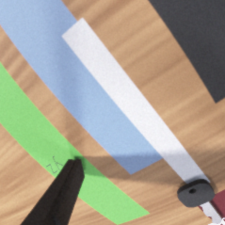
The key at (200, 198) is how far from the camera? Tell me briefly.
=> I'd say 97 mm.
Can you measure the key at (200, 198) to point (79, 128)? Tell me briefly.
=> About 72 mm, straight-line.
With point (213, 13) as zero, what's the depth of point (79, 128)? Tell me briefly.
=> Approximately 31 mm.
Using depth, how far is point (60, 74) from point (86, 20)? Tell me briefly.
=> About 24 mm.
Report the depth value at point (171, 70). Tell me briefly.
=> Close to 72 mm.
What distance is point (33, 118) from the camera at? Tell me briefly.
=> I'd say 92 mm.
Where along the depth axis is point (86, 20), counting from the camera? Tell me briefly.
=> It's roughly 68 mm from the lens.
